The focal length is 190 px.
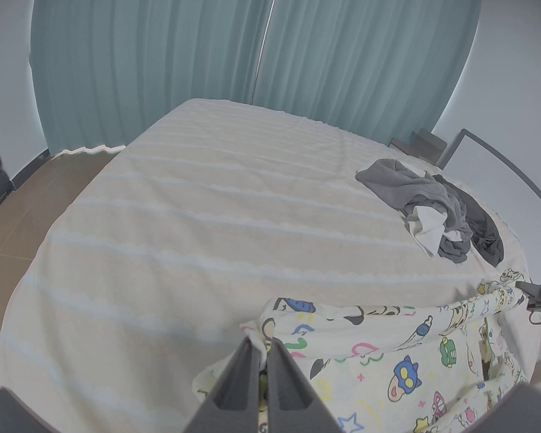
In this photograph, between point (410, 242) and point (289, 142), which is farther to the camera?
point (289, 142)

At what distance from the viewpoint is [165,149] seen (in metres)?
0.388

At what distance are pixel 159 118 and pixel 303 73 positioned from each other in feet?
3.284

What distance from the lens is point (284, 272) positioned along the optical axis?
0.701ft

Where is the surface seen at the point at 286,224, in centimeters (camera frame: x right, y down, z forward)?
(2.5, 1.1, 28.1)

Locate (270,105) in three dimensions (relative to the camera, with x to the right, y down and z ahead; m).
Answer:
(0.006, -0.756, 1.193)

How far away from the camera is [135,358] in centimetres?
10.6

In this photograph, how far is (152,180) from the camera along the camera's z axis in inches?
11.46

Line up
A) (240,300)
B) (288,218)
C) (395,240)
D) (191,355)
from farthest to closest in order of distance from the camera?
(395,240), (288,218), (240,300), (191,355)

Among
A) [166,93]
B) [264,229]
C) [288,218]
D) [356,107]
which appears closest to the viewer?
[264,229]

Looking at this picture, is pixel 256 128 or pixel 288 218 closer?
pixel 288 218

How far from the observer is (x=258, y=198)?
314 mm

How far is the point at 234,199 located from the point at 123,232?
0.554 ft

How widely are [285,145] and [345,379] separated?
554 millimetres

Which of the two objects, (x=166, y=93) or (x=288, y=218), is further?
(x=166, y=93)

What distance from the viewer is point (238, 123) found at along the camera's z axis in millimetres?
629

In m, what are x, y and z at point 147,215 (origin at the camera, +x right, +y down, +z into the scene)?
(-0.170, -0.005, 0.230)

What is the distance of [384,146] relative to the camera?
3.735ft

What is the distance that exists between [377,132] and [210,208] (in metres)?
1.677

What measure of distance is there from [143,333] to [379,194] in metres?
0.542

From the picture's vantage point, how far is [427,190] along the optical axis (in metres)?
0.374

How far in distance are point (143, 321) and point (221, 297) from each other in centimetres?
8.0

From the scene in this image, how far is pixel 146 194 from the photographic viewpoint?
10.29 inches
